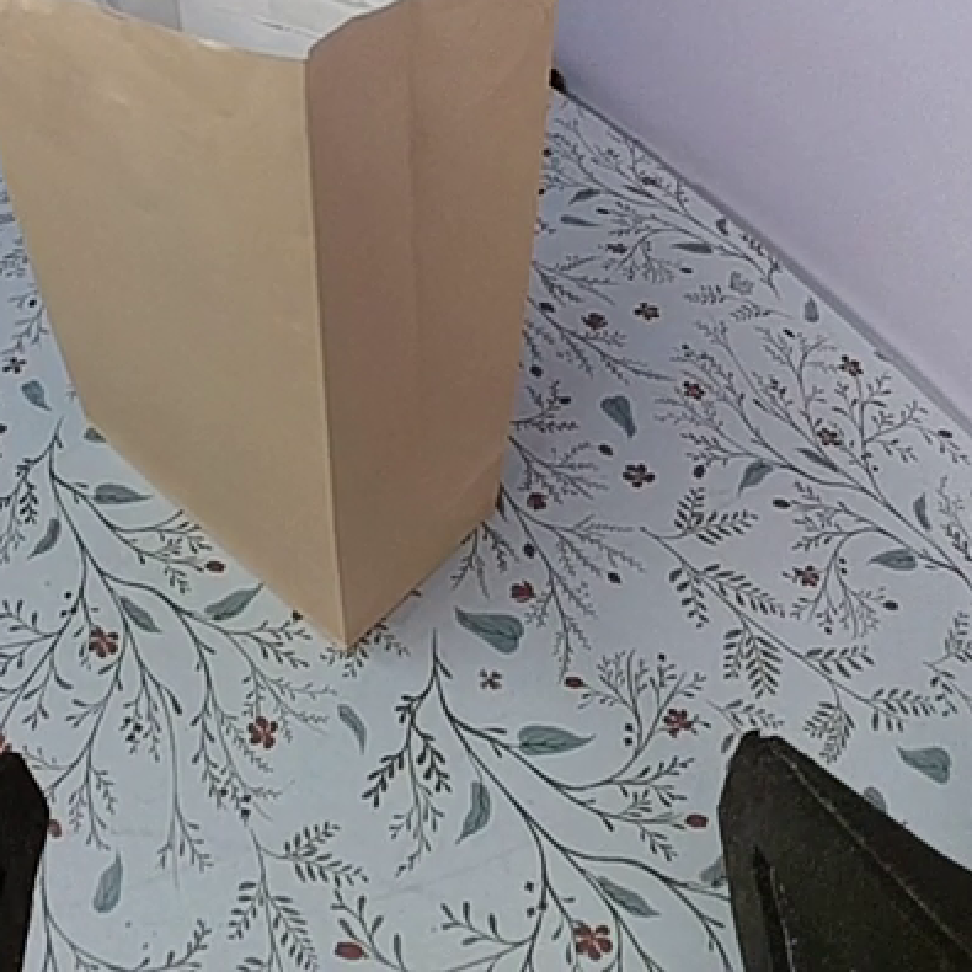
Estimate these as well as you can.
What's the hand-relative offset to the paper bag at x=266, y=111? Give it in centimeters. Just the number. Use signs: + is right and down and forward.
-2.4, -6.2, +13.8
